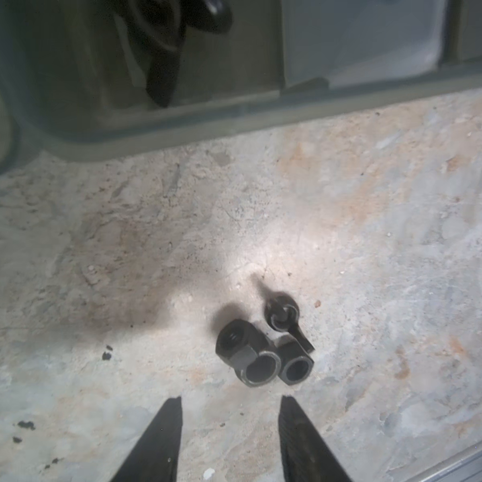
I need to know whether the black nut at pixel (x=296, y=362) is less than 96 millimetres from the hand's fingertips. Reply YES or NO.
YES
